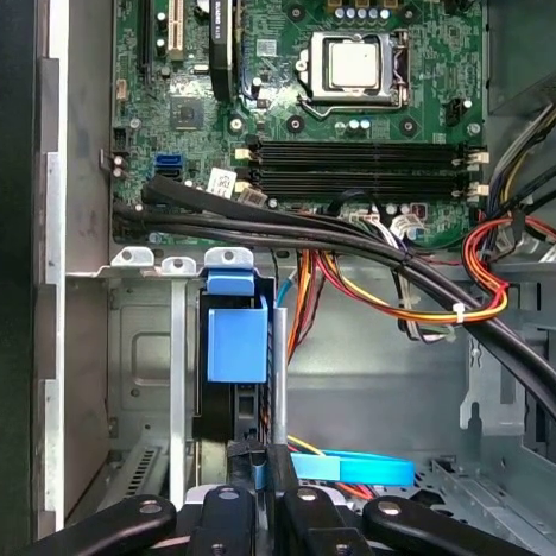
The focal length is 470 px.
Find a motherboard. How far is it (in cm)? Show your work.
Pixel: (276, 98)
Endpoints: (114, 115), (482, 115)
Size in the image = 482 - 114 = 368 px
Real size: about 24.4 cm
Depth = focal length * real size / size in the image = 470 * 24.4 / 368 = 31.2 cm
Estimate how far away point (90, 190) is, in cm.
27.0
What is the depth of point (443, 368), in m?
0.33
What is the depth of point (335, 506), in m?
0.11
